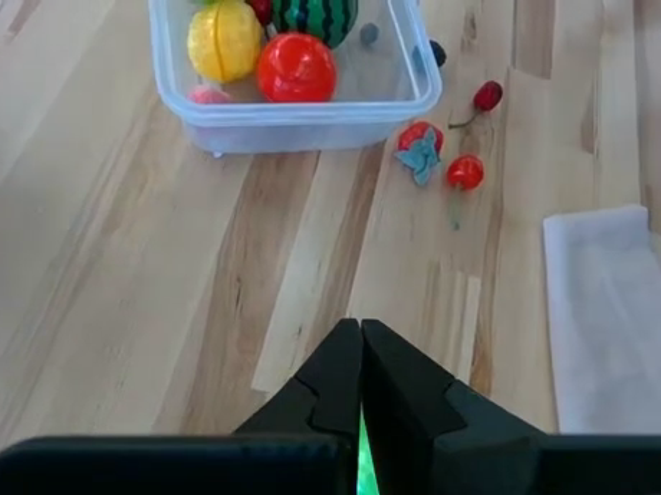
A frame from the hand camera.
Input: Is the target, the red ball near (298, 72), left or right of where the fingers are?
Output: left
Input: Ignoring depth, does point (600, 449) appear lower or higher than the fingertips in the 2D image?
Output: lower
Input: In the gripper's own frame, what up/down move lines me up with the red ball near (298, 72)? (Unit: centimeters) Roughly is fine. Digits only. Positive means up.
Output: 7
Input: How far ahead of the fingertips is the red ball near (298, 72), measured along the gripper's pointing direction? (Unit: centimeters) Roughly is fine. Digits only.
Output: 23
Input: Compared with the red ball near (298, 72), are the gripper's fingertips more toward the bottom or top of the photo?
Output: bottom
